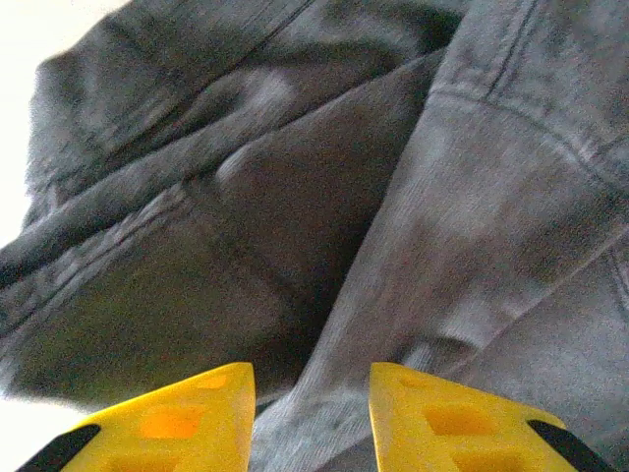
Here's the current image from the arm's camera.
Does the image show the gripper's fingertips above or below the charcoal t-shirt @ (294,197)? Below.
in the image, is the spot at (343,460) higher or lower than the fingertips Lower.
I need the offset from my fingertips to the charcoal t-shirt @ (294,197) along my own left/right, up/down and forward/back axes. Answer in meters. Left: 0.005 m, up: 0.036 m and forward: 0.030 m.
